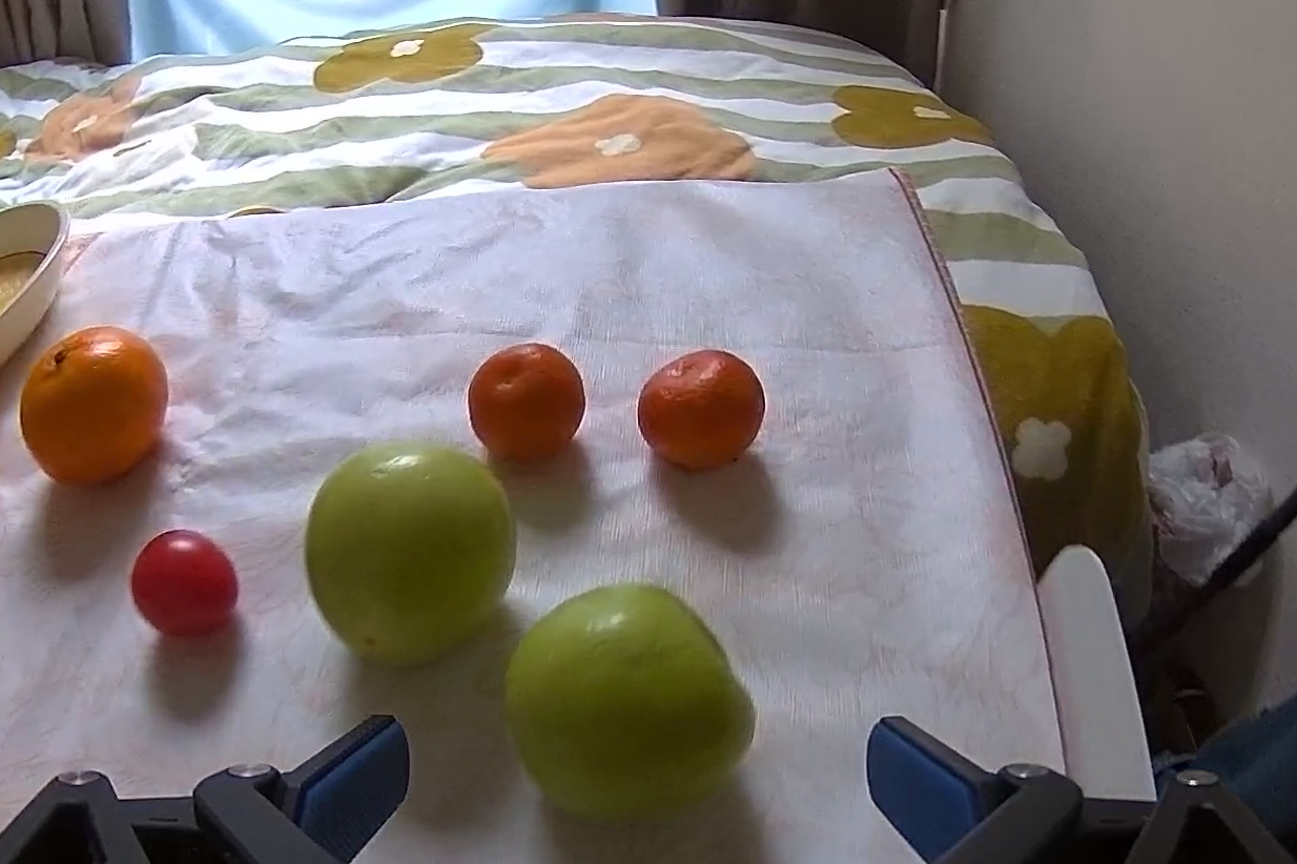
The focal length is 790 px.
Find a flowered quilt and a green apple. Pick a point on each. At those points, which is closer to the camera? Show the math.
Flowered quilt: at (432, 117), depth ≈ 82.8 cm
Green apple: at (630, 695), depth ≈ 15.1 cm
Compare the depths: 15.1 < 82.8
Closer: green apple
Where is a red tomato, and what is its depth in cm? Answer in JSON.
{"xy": [184, 585], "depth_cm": 19.1}
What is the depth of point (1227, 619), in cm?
61.9
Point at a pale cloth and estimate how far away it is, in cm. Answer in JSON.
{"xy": [729, 260], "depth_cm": 31.5}
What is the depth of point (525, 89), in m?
0.87
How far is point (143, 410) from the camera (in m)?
0.23
